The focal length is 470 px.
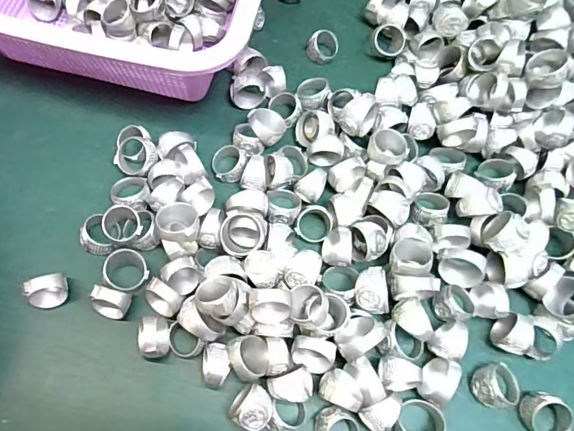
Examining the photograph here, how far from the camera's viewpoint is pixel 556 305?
0.318 m

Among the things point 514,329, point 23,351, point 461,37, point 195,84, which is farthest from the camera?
point 461,37

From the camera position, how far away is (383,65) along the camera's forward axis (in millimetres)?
395

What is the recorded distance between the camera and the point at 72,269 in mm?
290

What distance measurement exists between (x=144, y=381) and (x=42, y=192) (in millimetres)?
150

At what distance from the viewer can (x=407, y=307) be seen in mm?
293

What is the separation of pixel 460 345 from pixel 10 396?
0.876 ft

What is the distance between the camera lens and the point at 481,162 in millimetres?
363

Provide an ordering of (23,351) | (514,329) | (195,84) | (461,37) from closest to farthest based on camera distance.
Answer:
(23,351) → (514,329) → (195,84) → (461,37)

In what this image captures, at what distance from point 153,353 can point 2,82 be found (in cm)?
24.8

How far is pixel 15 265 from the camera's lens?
0.938ft

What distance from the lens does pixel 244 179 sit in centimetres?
31.7

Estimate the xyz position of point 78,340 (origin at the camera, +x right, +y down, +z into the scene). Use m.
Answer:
(-0.130, 0.078, 0.277)

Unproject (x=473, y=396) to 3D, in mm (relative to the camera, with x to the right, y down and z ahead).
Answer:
(110, 109, 296)

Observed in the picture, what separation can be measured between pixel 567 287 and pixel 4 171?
1.261 feet

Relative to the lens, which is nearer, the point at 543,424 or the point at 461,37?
the point at 543,424

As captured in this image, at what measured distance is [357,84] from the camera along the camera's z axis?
15.11 inches

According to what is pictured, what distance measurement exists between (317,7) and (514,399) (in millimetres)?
331

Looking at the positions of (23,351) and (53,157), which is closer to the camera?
(23,351)

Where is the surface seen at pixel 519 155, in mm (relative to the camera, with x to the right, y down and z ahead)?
(161, -42, 354)

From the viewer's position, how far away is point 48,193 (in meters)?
0.313

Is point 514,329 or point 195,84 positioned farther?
point 195,84

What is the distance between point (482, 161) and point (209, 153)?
20.0cm
